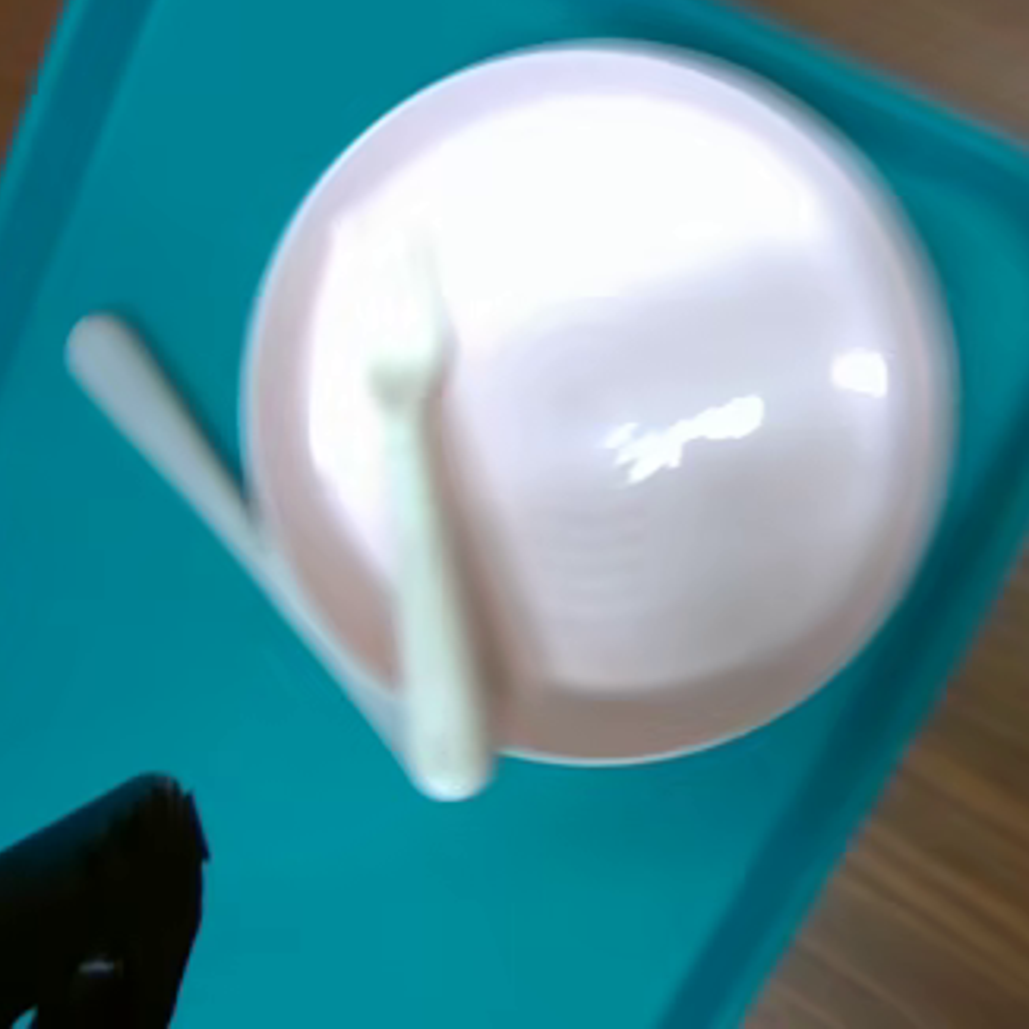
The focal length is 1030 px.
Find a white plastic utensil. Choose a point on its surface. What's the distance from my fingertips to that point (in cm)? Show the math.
Where the fingertips would meet: at (633, 832), depth ≈ 9.5 cm
White plastic utensil: at (449, 762), depth ≈ 26.9 cm
Forward = object depth − fingertip depth = 26.9 − 9.5 = 17.4 cm
Right of the fingertips ≈ -4.9 cm
Down from the fingertips ≈ 4.6 cm
Total distance = √(forward² + right² + down²) = √(17.4² + (-4.9)² + 4.6²) = 18.7 cm
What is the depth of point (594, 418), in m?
0.282
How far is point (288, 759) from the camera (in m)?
0.315
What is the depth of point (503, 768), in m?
0.302
